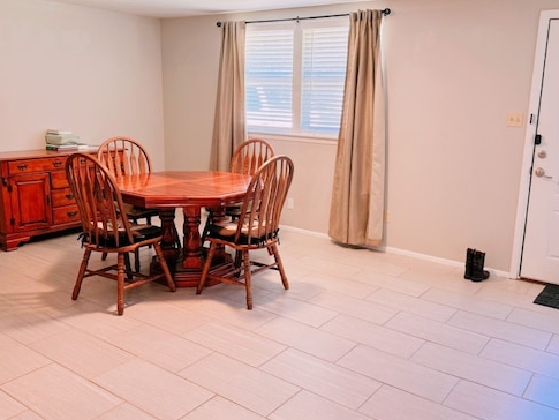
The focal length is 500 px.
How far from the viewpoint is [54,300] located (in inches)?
138

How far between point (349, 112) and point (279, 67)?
1.06m

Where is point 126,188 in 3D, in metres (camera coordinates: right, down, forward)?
(-1.08, -0.15, 3.62)

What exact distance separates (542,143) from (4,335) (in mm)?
3855

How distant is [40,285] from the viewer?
12.3 ft

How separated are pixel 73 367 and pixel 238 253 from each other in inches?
63.5

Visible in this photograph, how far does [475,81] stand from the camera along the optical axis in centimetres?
396

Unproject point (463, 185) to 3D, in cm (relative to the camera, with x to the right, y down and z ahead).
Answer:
(154, -21, 414)

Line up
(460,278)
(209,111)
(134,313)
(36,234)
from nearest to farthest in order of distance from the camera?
(134,313), (460,278), (36,234), (209,111)

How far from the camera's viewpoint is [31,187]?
4.60m

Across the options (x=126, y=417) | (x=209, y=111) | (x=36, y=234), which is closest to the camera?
(x=126, y=417)

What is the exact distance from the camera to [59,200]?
483cm

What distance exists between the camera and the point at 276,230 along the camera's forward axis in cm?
355

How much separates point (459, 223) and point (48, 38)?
4248 millimetres

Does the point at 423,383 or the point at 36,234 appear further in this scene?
the point at 36,234

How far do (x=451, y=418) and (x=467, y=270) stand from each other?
6.29 ft

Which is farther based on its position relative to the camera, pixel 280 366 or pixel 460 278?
pixel 460 278

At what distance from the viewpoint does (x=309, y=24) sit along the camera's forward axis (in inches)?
190

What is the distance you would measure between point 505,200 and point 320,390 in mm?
2377

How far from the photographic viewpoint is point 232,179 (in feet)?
13.4

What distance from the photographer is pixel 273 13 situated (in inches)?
199

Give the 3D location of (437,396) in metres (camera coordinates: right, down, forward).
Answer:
(0.76, 0.90, 2.42)

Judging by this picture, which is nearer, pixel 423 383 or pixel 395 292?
pixel 423 383
